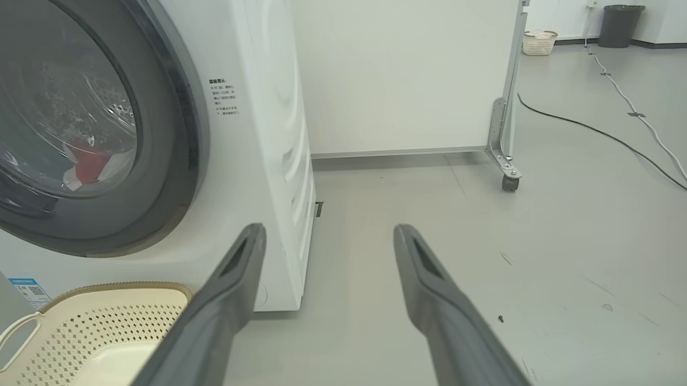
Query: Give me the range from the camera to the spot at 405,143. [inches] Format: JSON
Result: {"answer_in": 43.1}
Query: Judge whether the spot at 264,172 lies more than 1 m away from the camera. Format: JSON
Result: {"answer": false}
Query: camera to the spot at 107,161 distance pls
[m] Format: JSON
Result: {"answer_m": 0.525}
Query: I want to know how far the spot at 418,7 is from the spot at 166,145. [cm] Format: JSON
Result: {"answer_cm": 75.6}
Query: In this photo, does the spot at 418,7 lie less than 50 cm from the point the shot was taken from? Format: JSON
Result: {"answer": false}
